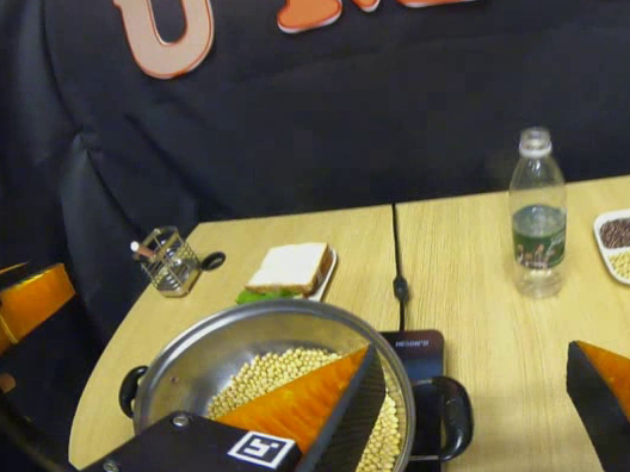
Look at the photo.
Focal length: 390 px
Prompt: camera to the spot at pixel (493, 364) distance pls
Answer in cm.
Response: 32 centimeters

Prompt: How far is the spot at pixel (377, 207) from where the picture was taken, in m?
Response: 0.63 meters

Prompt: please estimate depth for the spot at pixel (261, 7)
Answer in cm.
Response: 51 centimeters

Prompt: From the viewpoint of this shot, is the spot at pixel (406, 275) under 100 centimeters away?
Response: yes

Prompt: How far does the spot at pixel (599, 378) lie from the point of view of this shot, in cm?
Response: 9 centimeters

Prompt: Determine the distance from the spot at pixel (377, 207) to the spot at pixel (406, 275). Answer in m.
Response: 0.19 meters

